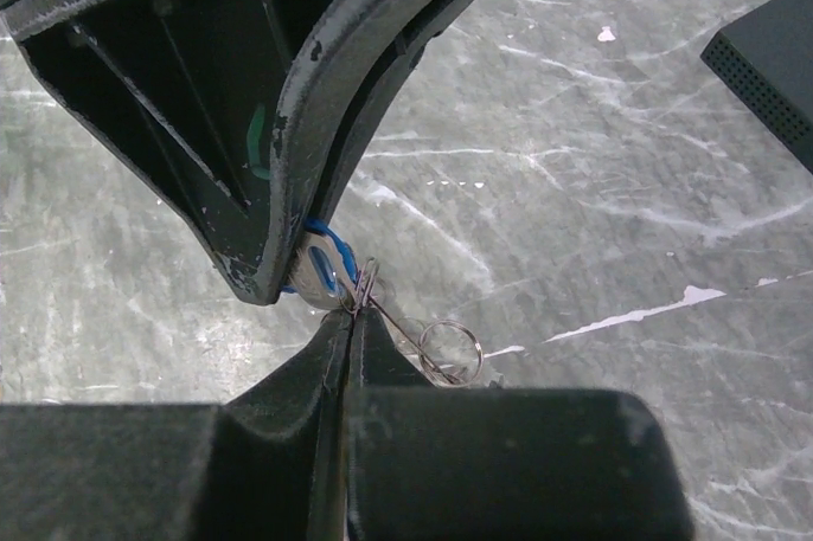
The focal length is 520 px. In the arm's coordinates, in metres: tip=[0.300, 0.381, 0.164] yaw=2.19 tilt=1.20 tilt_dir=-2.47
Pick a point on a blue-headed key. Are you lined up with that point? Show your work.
Blue-headed key: at (330, 253)
Where the gripper would land if lowered vertically: (358, 319)
Gap right in the picture ~ -0.001 m
Gap up in the picture ~ 0.009 m
Picture right, in the arm's axes = (cos(yaw), sin(yaw)) = (cos(2.19), sin(2.19)) = (-0.580, 0.814)
Picture up, in the arm's axes = (-sin(yaw), cos(yaw)) = (-0.814, -0.580)
Move = gap right * picture right + gap up * picture up = -0.001 * (-0.580, 0.814) + 0.009 * (-0.814, -0.580) = (-0.007, -0.006) m
Target = tip + move = (0.300, 0.381) + (-0.007, -0.006) = (0.293, 0.375) m
Distance to move = sqrt((-0.007)**2 + (-0.006)**2) = 0.009 m
Lined up (within 0.02 m)? 0.009 < 0.02, so yes
